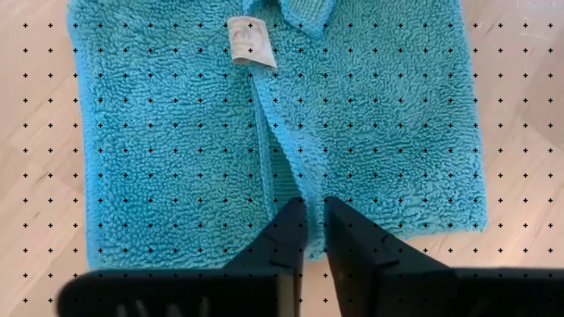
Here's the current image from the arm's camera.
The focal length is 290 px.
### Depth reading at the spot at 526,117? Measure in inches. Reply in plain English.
Somewhere near 6.2 inches.

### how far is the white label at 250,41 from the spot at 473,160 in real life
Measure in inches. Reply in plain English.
Just about 4.8 inches.

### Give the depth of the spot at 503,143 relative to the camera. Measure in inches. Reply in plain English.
6.1 inches.

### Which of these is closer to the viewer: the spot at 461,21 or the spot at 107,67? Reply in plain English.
The nearer one is the spot at 107,67.

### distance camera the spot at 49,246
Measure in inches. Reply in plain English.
Close to 4.7 inches.

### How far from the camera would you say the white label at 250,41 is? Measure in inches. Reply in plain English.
About 5.0 inches.

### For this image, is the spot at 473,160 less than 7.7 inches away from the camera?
yes

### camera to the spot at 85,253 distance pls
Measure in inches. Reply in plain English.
4.7 inches from the camera.

